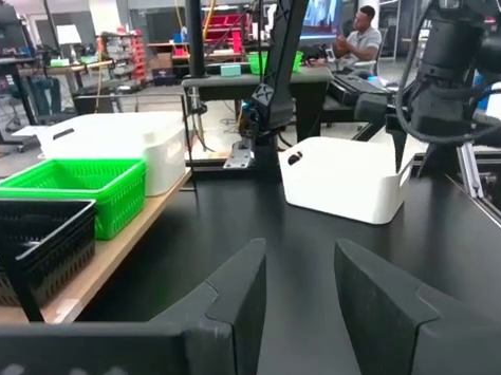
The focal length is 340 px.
Question: How far should I advance the hand so its fingertips are level with the loose white basket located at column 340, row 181? In cm, please. Round it.
Answer: Approx. 38cm

Question: Relative to the gripper, is the loose white basket on the left? Reply YES or NO.
Answer: NO

